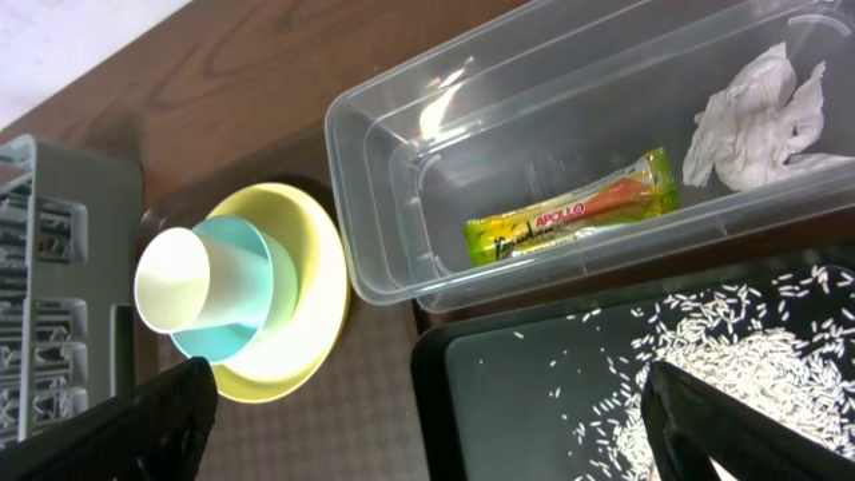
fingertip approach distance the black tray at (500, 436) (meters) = 0.139
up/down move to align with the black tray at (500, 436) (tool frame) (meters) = 0.172 down
